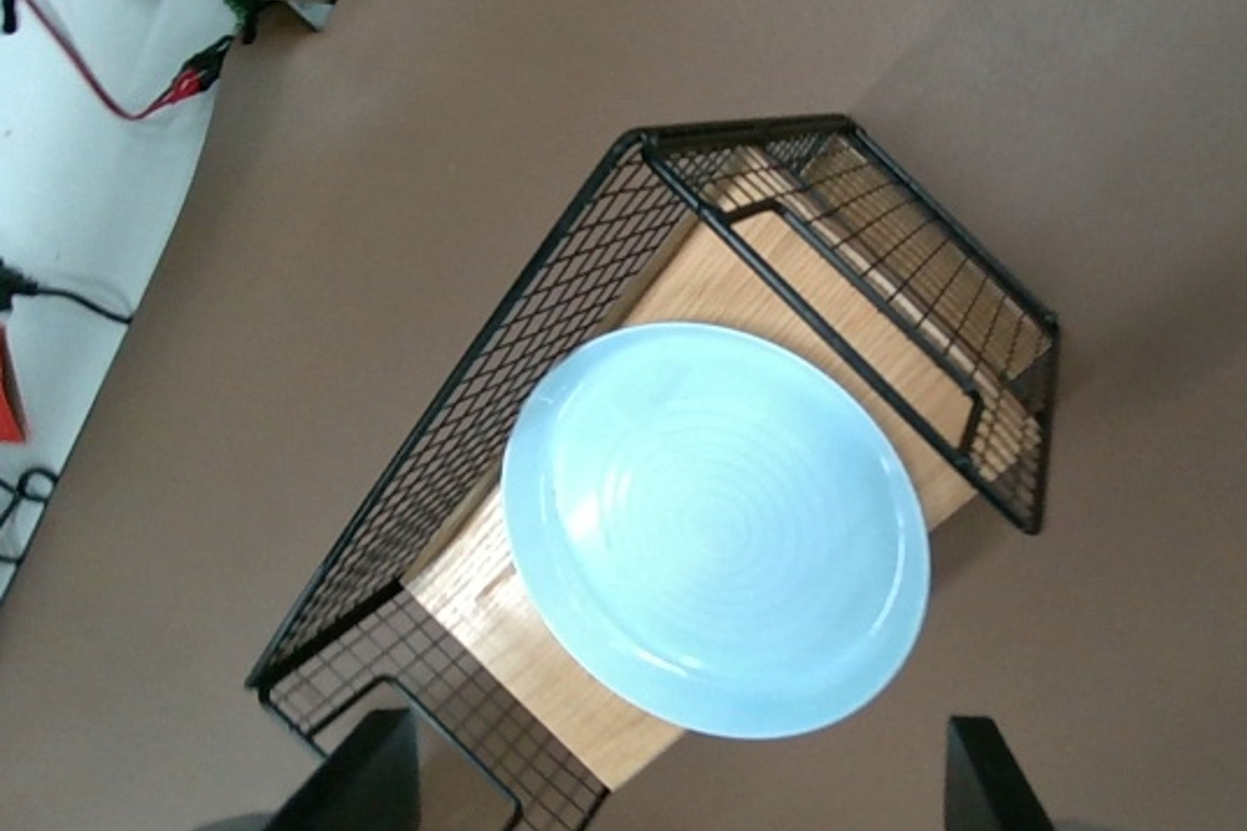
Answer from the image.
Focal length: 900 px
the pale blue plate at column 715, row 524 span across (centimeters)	16.5
